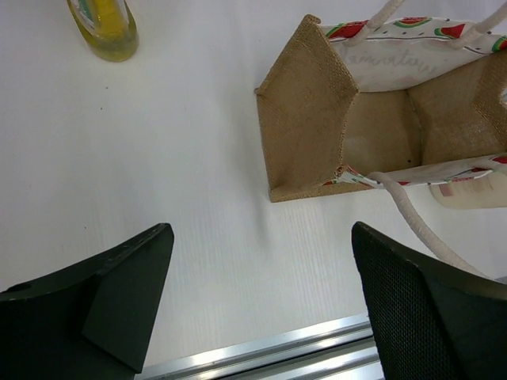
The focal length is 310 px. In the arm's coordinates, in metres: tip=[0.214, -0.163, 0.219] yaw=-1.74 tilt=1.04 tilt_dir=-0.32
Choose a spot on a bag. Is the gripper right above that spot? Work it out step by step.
Bag: pixel (345, 98)
Where the gripper would land: (216, 234)
Error right in the picture ~ 0.084 m
Error up in the picture ~ 0.103 m
Picture right, in the arm's axes = (cos(yaw), sin(yaw)) = (cos(-1.74), sin(-1.74)) = (-0.168, -0.986)
Picture up, in the arm's axes = (-sin(yaw), cos(yaw)) = (0.986, -0.168)
Move = error right * picture right + error up * picture up = 0.084 * (-0.168, -0.986) + 0.103 * (0.986, -0.168) = (0.087, -0.100) m
Goal = tip + move = (0.214, -0.163) + (0.087, -0.100) = (0.301, -0.263) m
Distance to move = sqrt(0.087**2 + (-0.100)**2) = 0.133 m
Lined up (within 0.02 m)? 0.133 >= 0.02, so no
